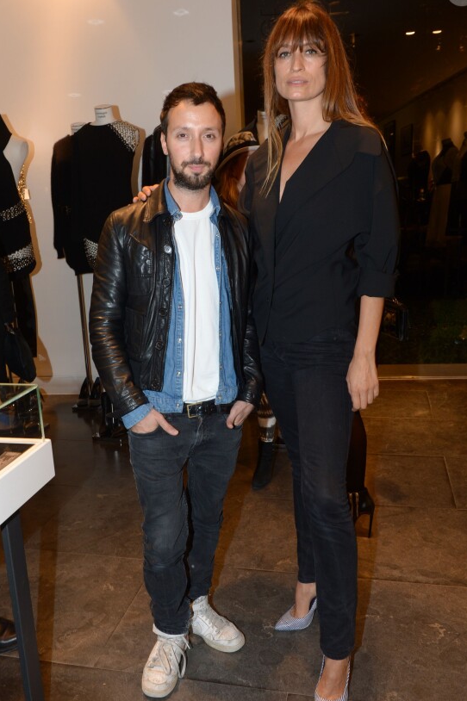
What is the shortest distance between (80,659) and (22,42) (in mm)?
3960

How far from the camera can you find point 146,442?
1.81m

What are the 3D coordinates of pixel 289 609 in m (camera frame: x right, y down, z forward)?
(0.19, 0.87, 2.29)

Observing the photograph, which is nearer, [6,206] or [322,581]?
[322,581]

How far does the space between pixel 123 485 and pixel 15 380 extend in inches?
80.4

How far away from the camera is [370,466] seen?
136 inches

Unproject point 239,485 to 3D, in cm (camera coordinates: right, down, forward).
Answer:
(3, 65, 330)

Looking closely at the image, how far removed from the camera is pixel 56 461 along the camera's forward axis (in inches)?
147

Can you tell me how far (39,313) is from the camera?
16.1 feet

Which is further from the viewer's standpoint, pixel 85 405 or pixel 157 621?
pixel 85 405

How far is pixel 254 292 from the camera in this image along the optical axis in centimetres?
192

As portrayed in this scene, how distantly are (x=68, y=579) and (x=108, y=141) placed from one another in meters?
2.56

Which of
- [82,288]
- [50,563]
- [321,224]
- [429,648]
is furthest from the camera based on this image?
[82,288]

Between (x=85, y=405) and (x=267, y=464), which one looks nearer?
(x=267, y=464)

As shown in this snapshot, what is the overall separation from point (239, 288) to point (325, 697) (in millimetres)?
1113

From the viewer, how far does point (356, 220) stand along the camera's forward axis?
1.74 m

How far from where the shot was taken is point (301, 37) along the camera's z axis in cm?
174

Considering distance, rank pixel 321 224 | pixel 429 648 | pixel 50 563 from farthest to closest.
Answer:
pixel 50 563 > pixel 429 648 > pixel 321 224

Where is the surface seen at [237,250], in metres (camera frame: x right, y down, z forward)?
(0.01, -0.27, 1.84)

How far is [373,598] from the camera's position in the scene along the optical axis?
92.5 inches

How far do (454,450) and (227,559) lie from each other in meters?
1.55

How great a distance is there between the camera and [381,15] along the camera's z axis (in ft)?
15.1

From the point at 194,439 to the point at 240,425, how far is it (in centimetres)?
17
